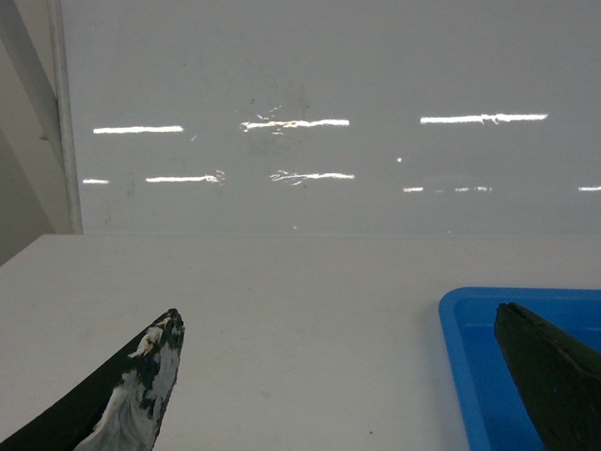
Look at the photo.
From the lens, the surface at x=184, y=120 is about fifty-five centimetres away.
The surface at x=313, y=368 has a depth from the camera of thirty-four centimetres.
The surface at x=223, y=104 is at a depth of fifty-three centimetres.
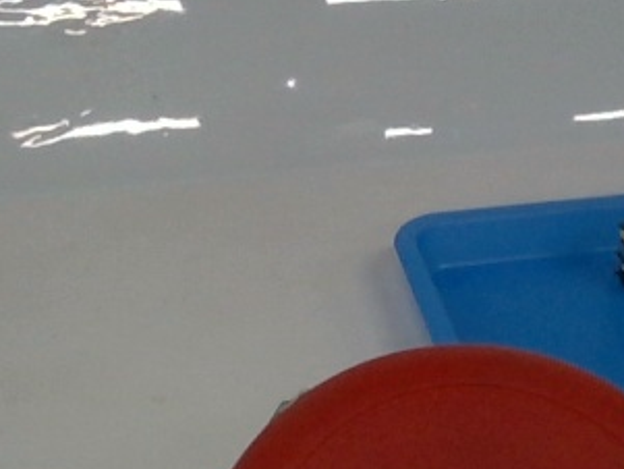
From the lens, the surface at x=119, y=235 is about sixty-one centimetres away.
The surface at x=193, y=50 has a depth from the camera of sixty-seven centimetres.
The surface at x=566, y=274 is at a depth of fifty-four centimetres.
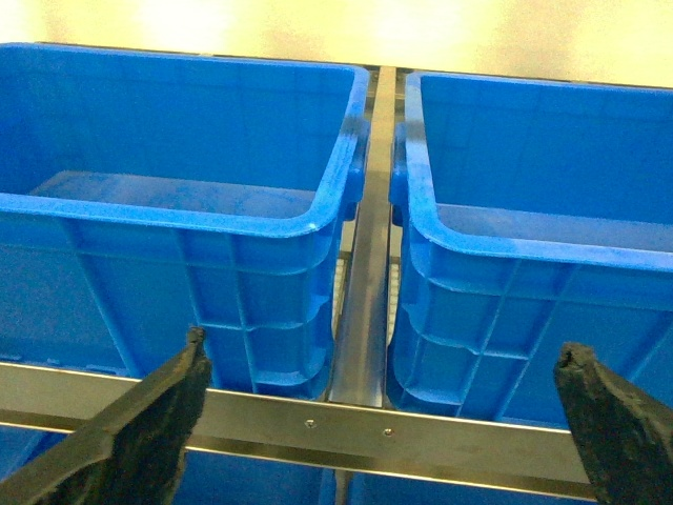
From the lens, the surface at x=194, y=95 is about forty-eight centimetres away.
The surface at x=587, y=451 has a depth from the camera of nine centimetres.
The surface at x=139, y=358 is at a depth of twenty-nine centimetres.
